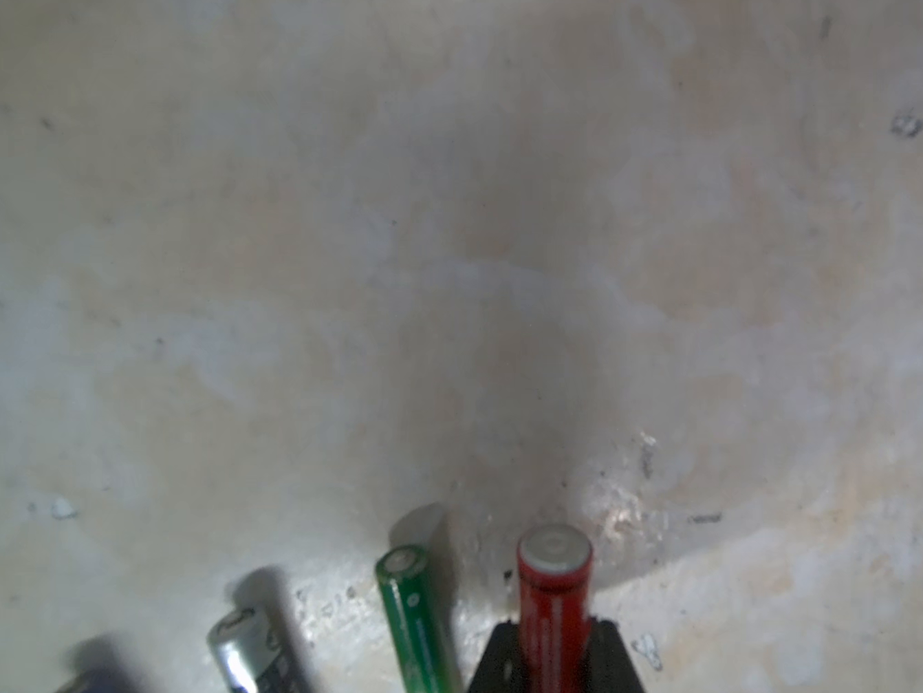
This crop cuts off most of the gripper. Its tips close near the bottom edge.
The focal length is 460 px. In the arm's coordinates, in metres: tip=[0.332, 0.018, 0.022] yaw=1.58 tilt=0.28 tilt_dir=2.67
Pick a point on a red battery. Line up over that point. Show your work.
Red battery: pixel (553, 667)
Spot straight below the gripper: (556, 655)
Gap right in the picture ~ -0.003 m
Gap up in the picture ~ 0.008 m (as if seen from straight overhead; perspective puts the point's pixel below the landing spot)
Picture right, in the arm's axes = (cos(yaw), sin(yaw)) = (cos(1.58), sin(1.58)) = (-0.009, 1.000)
Picture up, in the arm's axes = (-sin(yaw), cos(yaw)) = (-1.000, -0.009)
Move = gap right * picture right + gap up * picture up = -0.003 * (-0.009, 1.000) + 0.008 * (-1.000, -0.009) = (-0.008, -0.003) m
New position = tip + move = (0.332, 0.018) + (-0.008, -0.003) = (0.324, 0.015) m
Length of the move = sqrt((-0.008)**2 + (-0.003)**2) = 0.009 m
Already lined up (within 0.02 m)? 0.009 < 0.02, so yes
